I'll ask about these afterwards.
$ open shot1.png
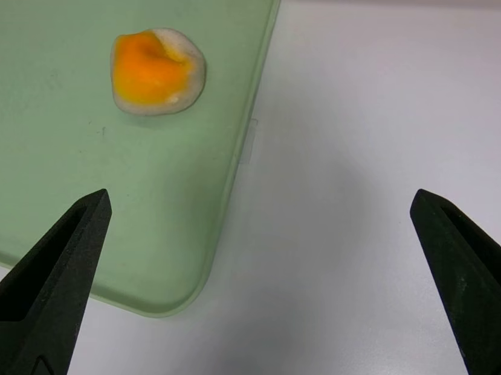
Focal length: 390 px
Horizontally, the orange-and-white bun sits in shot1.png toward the left.
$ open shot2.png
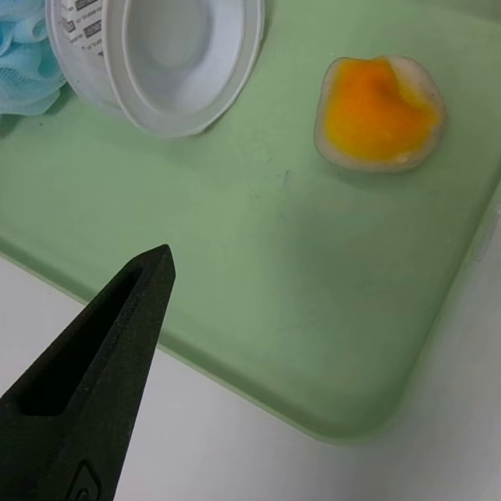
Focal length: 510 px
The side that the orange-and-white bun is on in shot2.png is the right.
